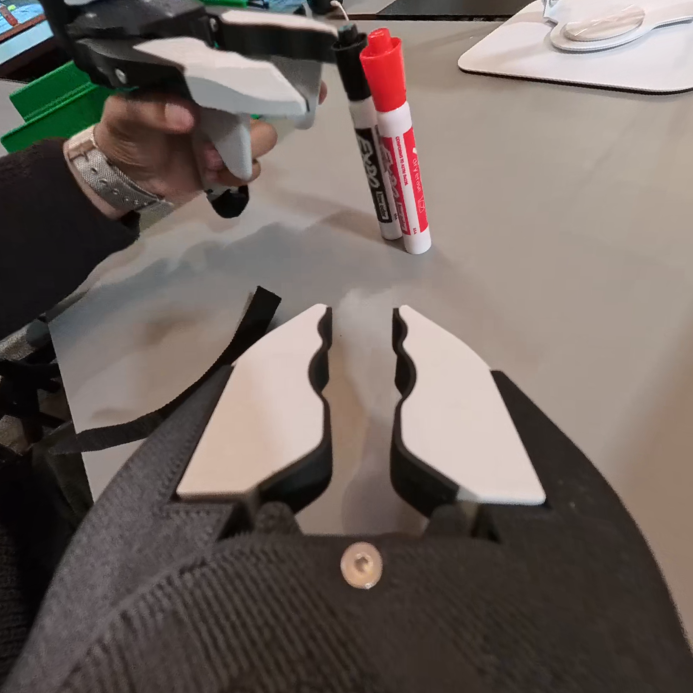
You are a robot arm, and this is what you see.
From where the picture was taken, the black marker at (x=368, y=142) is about 18 cm away.
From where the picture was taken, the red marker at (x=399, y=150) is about 17 cm away.
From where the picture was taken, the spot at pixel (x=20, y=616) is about 22 cm away.
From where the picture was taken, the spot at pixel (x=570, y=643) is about 4 cm away.
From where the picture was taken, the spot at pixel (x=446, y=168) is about 27 cm away.
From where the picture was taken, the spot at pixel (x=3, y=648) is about 21 cm away.
